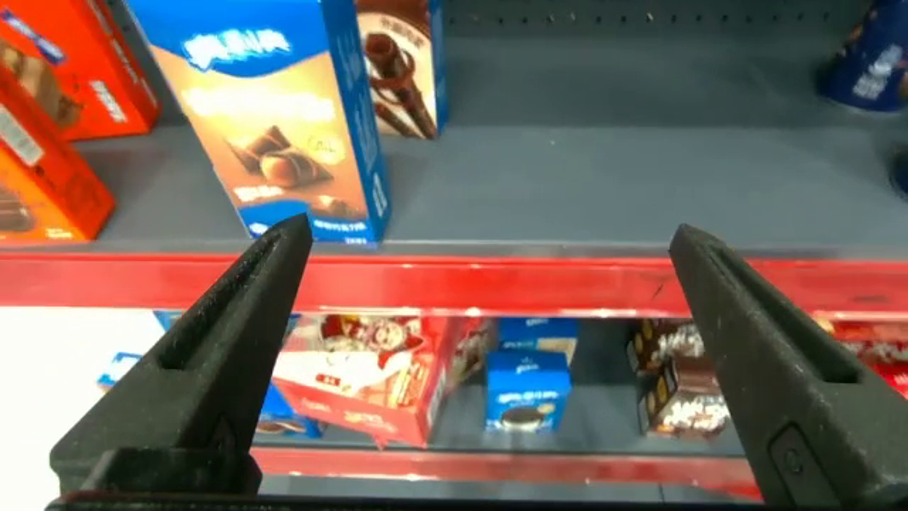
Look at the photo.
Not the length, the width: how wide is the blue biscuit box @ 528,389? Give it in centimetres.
9.7 centimetres

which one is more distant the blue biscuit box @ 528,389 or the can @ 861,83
The blue biscuit box

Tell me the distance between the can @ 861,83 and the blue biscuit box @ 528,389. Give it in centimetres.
41.6 centimetres

